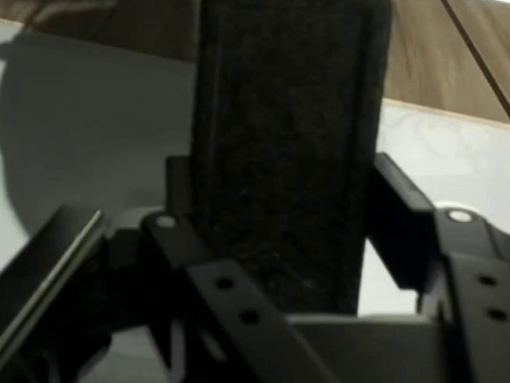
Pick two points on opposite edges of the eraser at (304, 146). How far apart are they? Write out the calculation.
True span ≈ 5.1 cm
Edge pixels: (191, 137), (375, 153)
Apparent span = √((375 − 191)² + (153 − 137)²) = 185 px
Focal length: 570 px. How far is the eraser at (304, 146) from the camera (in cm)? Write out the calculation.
Depth = focal length × true span / apparent span = 570 × 5.1 / 185 = 15.7 cm
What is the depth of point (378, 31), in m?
0.155
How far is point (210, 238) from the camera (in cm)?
16.2
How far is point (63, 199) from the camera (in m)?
0.394
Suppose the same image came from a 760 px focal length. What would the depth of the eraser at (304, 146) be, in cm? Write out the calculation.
Depth = focal length × true span / apparent span = 760 × 5.1 / 185 = 21.0 cm
